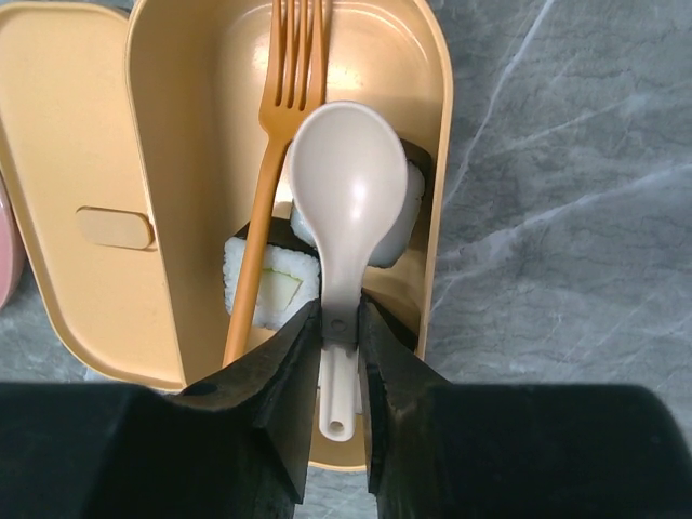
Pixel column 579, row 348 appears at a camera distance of 0.181m.
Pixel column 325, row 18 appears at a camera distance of 0.146m.
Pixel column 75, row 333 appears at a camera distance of 0.241m.
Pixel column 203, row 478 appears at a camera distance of 0.044m.
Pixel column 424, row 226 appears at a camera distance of 0.167m.
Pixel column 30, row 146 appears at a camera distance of 0.194m.
